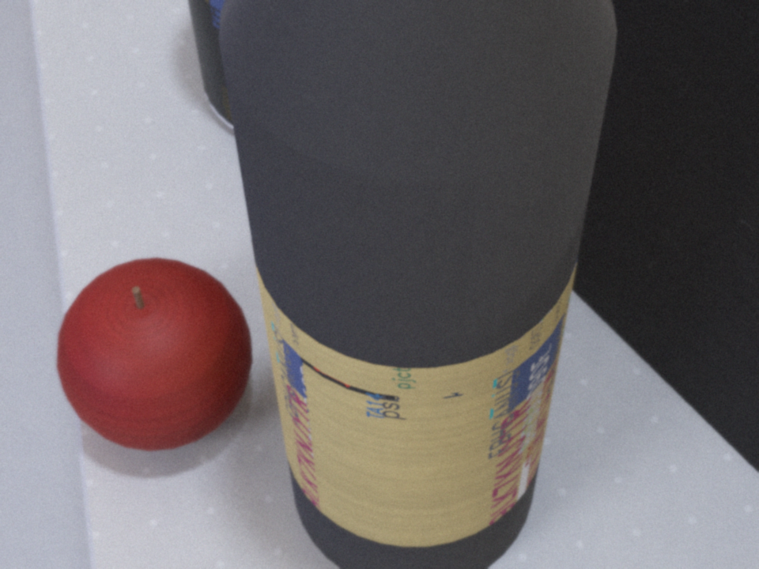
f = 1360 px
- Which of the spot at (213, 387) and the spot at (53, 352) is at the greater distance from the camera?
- the spot at (53, 352)
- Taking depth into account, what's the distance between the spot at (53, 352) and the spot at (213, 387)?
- approximately 902 millimeters
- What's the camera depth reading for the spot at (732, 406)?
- approximately 485 millimeters
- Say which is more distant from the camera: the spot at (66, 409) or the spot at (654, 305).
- the spot at (66, 409)
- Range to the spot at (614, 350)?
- approximately 524 millimeters
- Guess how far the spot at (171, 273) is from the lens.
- approximately 475 millimeters
